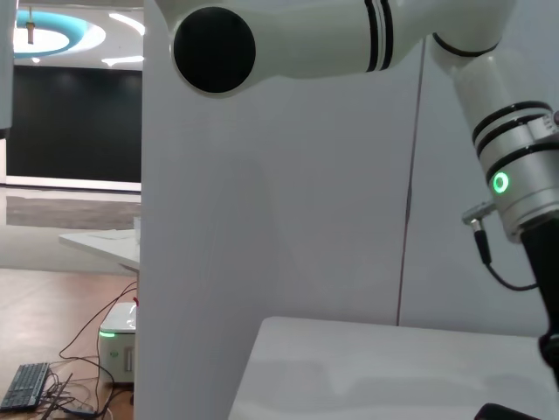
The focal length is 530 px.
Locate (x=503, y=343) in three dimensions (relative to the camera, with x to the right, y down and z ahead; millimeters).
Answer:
(289, 175, 708)

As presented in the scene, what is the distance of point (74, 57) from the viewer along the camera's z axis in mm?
4131

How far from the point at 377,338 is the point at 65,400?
148.1 centimetres

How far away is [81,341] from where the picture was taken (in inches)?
90.40

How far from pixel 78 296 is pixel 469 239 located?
257.1cm

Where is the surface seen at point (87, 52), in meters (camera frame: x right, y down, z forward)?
(-1.521, -1.226, 4.109)

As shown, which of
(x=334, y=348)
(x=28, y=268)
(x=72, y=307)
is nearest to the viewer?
(x=334, y=348)

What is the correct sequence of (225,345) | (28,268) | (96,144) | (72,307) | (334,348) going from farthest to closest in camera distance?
(96,144) → (28,268) → (72,307) → (225,345) → (334,348)

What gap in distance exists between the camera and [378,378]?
1.871 ft

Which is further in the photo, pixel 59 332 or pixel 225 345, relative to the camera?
pixel 59 332

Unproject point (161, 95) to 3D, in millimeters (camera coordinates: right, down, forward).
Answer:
(-169, -158, 724)

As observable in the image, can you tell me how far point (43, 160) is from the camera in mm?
4354

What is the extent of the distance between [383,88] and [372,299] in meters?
0.291

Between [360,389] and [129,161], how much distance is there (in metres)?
4.026

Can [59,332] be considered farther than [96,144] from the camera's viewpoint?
No

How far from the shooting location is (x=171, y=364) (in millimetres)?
778

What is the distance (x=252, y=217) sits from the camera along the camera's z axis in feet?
2.431

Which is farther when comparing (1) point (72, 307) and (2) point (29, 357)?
(1) point (72, 307)

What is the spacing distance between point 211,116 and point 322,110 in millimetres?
152

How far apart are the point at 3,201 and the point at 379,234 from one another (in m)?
4.342

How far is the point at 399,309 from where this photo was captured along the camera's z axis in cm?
75.0

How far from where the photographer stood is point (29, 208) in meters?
4.244

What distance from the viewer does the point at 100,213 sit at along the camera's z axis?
13.846 feet
